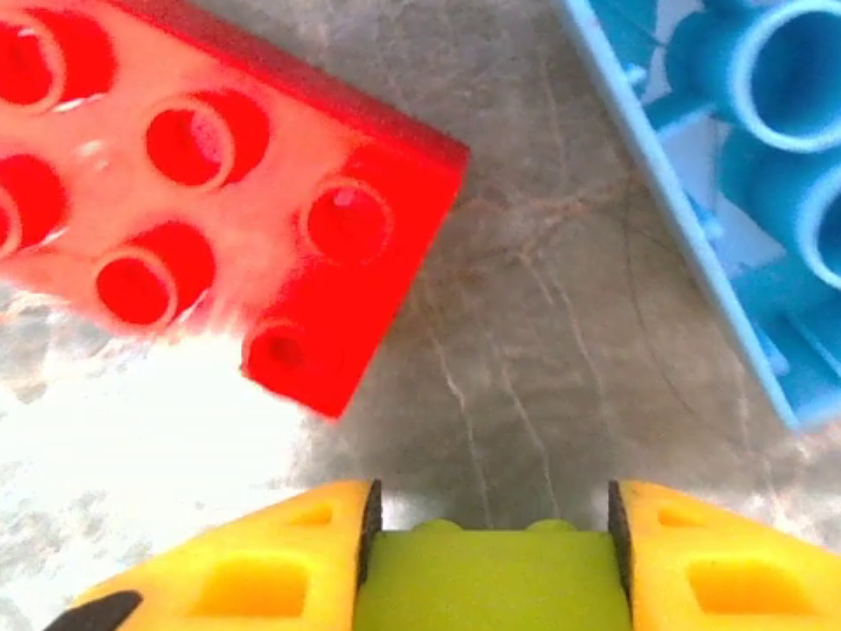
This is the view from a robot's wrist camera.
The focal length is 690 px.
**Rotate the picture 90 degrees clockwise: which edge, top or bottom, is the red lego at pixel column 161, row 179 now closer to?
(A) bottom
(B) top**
B

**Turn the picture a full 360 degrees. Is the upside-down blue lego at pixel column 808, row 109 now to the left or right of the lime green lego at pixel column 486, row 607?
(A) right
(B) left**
A

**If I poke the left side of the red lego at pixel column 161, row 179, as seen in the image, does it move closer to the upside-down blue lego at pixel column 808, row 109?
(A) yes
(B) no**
A

